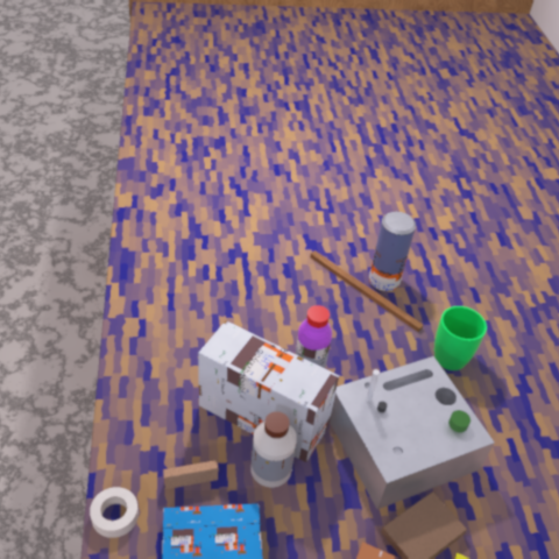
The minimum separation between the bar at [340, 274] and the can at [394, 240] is 0.012m.
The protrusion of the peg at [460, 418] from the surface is 0.013m.
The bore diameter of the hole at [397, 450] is 0.012m.
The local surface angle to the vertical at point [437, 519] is 90 degrees.
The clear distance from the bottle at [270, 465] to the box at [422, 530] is 0.134m.
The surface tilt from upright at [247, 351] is 90 degrees.
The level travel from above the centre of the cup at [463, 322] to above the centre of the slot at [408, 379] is 0.134m.
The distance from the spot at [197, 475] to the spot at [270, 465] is 0.097m.
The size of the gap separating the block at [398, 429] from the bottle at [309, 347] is 0.061m.
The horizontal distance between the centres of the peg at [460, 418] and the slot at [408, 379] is 0.089m.
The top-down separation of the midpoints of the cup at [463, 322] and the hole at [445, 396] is 0.130m.
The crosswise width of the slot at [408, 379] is 0.015m.
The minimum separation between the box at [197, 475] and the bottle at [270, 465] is 0.045m.
